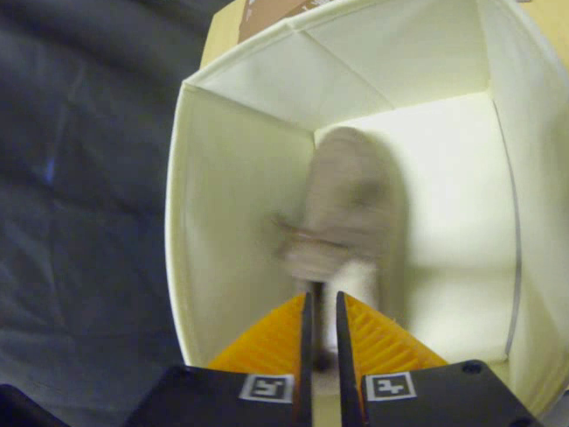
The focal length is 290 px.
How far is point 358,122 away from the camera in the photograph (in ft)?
0.848

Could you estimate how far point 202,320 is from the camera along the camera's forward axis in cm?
17.6

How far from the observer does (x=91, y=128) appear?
491mm

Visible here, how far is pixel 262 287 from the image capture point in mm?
224

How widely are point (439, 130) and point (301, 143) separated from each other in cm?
13.7

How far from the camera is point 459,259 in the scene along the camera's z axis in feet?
0.631

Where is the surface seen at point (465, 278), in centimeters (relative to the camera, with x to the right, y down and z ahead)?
(13.9, 6.3, 18.8)

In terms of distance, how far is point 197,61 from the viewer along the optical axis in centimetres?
64.0

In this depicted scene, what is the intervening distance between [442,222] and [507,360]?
156mm

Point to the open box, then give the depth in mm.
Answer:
(460, 201), 194 mm

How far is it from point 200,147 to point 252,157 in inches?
2.00

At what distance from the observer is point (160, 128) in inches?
23.96

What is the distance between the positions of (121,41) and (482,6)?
29.03 inches

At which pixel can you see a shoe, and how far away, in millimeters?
(344,208), 216 millimeters

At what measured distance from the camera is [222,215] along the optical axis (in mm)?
205

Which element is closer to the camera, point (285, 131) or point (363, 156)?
point (363, 156)

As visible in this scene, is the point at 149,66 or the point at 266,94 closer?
the point at 266,94

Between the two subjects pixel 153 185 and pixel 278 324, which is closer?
pixel 278 324

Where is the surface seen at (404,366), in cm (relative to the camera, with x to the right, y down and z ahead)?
(3.6, 5.8, 7.4)
